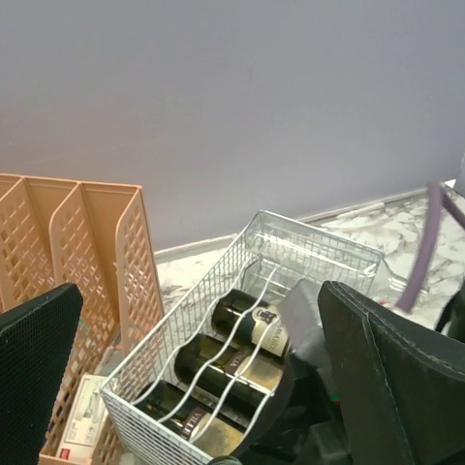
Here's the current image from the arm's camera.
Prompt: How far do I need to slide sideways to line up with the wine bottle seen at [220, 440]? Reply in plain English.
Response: Measured left/right from the fingertips, the wine bottle seen at [220, 440] sits 8 millimetres to the right.

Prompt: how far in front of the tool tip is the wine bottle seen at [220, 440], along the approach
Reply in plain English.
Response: Projected onto the approach axis, the distance from the fingertips to the wine bottle seen at [220, 440] comes to 45 millimetres.

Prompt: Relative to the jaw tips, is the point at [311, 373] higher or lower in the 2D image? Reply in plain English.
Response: The point at [311, 373] is lower in the 2D image.

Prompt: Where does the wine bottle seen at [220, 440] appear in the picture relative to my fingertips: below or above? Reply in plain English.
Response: The wine bottle seen at [220, 440] appears below the fingertips in the picture.

